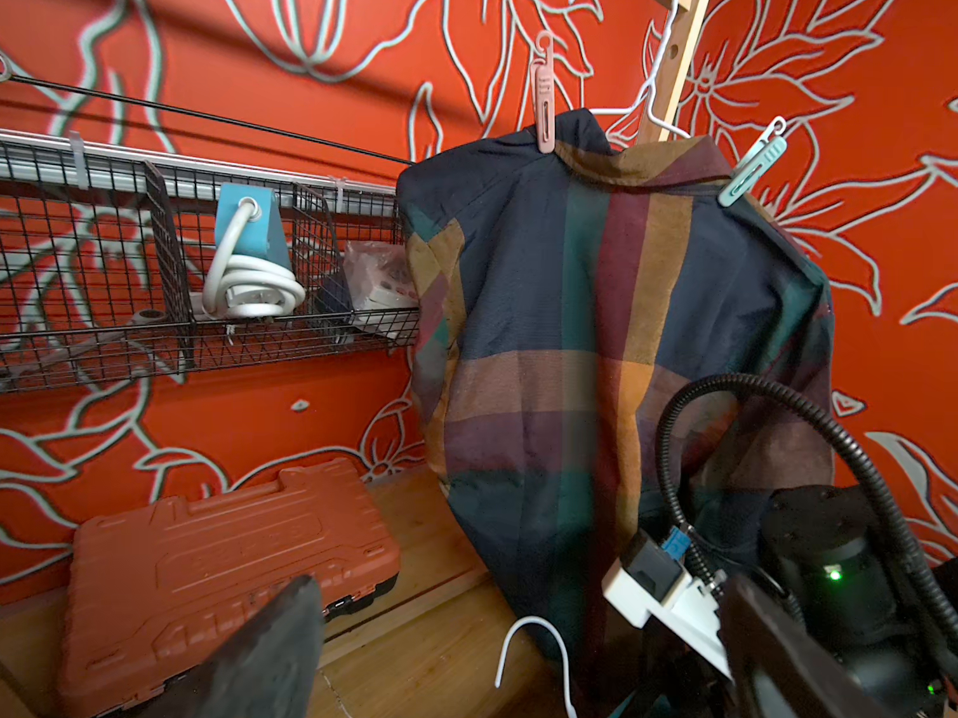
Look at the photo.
Determine whether the pink clothespin at (540, 132) is within 100 millimetres of the end-effector fingertips.
[a] Yes [b] No
-> [b] No
Would you say the plaid shirt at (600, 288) is less than 200 millimetres from the gripper's fingertips?
[a] Yes [b] No
-> [b] No
